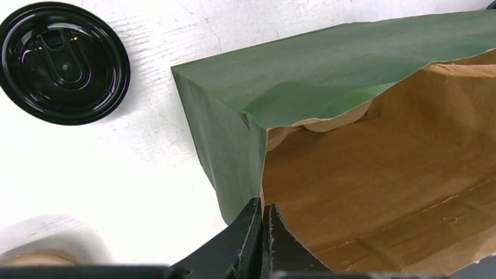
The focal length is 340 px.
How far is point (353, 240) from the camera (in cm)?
22.6
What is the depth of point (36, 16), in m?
0.24
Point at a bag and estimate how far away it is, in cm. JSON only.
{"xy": [396, 137], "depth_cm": 34.4}
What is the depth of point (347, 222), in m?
0.24
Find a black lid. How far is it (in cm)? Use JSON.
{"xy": [66, 69], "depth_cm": 26.8}
